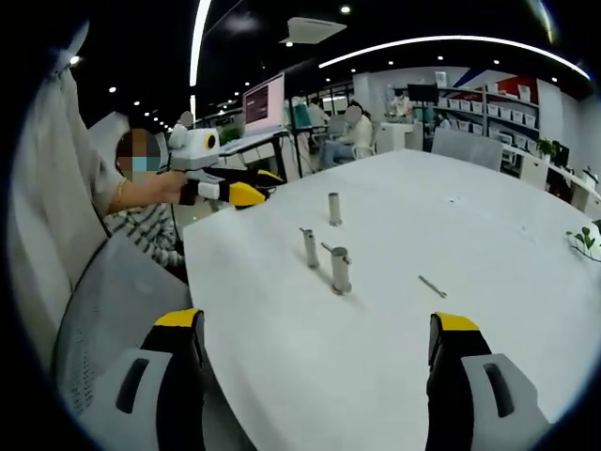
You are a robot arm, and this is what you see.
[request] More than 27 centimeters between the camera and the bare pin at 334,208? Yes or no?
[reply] Yes.
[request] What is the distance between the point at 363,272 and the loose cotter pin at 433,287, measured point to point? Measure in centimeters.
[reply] ~10.5 centimeters.
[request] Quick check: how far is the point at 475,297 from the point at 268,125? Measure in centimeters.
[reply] ~85.3 centimeters.
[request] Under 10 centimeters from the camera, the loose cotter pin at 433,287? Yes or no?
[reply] No.
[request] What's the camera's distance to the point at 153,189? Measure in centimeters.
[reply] ~25.3 centimeters.
